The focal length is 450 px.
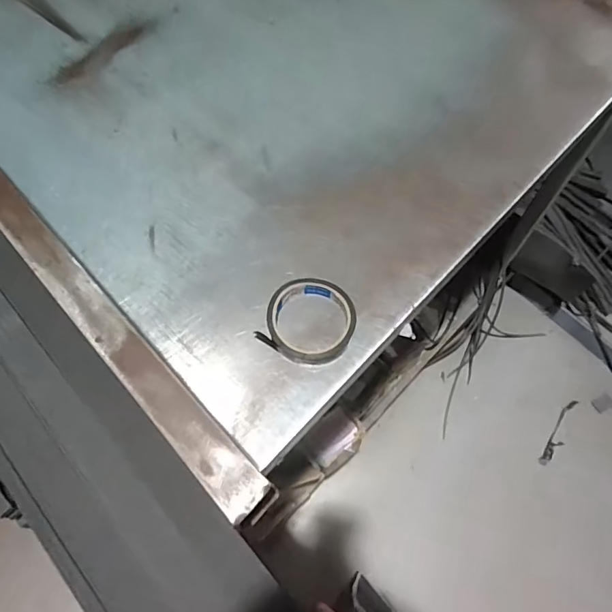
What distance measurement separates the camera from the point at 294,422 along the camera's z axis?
0.437 meters

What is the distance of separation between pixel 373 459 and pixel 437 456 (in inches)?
7.06

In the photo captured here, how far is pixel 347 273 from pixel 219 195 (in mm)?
195

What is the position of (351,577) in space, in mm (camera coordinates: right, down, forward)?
(109, 656, 1079)

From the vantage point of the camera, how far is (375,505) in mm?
1153

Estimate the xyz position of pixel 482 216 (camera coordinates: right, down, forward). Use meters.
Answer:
(0.210, -0.107, 0.532)

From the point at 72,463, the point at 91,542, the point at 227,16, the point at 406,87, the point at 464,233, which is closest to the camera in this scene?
the point at 91,542

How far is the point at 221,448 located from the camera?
34.8 cm

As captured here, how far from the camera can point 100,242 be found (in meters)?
0.531

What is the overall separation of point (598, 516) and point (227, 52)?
51.84 inches

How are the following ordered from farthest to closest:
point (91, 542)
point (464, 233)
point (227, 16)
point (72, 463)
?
point (227, 16)
point (464, 233)
point (72, 463)
point (91, 542)

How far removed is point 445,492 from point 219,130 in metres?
1.054

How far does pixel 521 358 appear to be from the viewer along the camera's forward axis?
126.4 cm

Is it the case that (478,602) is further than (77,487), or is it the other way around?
(478,602)

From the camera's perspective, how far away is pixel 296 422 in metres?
0.437

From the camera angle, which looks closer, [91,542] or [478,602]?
[91,542]

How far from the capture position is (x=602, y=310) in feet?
4.417

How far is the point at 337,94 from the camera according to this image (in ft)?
2.066

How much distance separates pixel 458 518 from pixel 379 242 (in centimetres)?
95.8

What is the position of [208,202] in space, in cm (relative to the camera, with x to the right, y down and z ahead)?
(-12.1, -12.9, 55.5)

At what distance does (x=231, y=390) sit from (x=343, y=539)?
0.846 m

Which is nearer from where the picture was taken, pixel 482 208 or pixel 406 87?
pixel 482 208

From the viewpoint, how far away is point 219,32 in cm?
70.7
